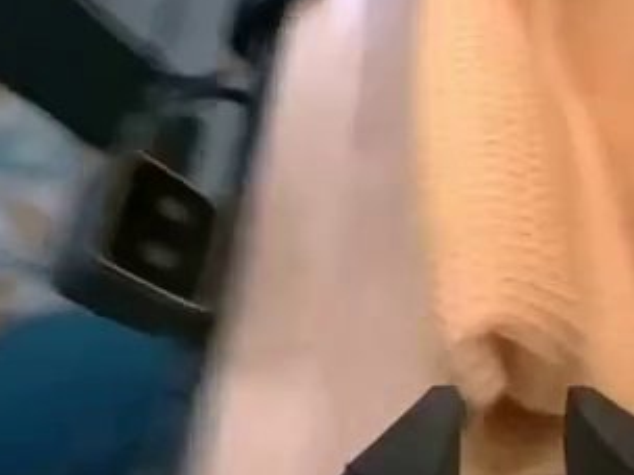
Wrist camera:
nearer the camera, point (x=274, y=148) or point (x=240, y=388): point (x=240, y=388)
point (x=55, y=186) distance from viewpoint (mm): 1906
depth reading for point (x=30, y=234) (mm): 1882
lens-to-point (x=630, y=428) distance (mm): 80
